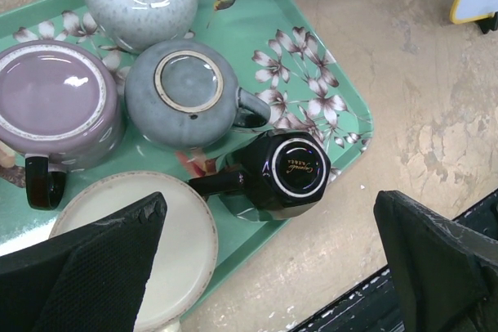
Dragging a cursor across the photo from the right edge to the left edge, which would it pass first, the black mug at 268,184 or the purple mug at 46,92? the black mug
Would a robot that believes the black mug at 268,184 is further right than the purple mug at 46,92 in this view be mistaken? no
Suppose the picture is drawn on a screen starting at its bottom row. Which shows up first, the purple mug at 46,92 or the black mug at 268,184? the black mug
